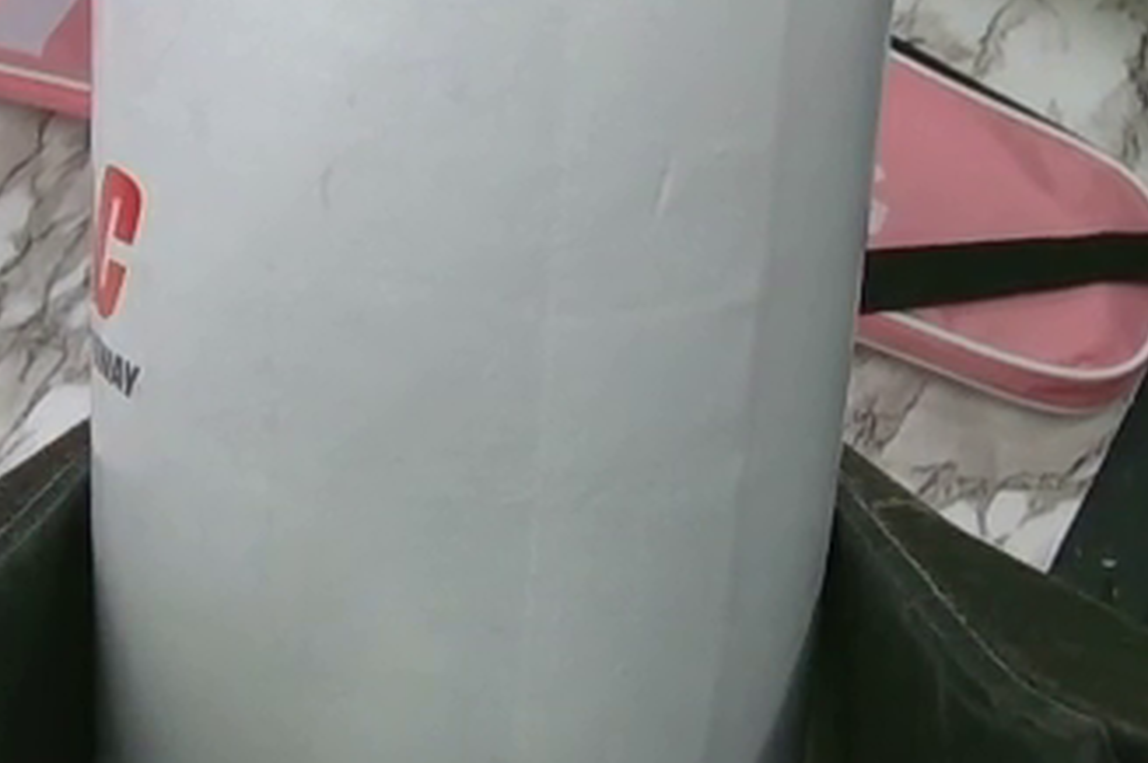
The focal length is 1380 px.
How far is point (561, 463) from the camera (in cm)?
8.8
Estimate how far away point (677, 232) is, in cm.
8.8
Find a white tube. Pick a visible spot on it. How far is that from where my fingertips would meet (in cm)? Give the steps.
Where the fingertips would meet: at (468, 449), depth ~ 14.9 cm
White tube: at (449, 397), depth ~ 8.6 cm
Ahead = object depth - fingertip depth = 8.6 - 14.9 = -6.3 cm
Right of the fingertips ~ 0.2 cm
Down from the fingertips ~ -1.1 cm
Straight-line distance = sqrt(ahead**2 + right**2 + down**2) = sqrt((-6.3)**2 + 0.2**2 + (-1.1)**2) = 6.4 cm
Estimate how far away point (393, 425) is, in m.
0.087
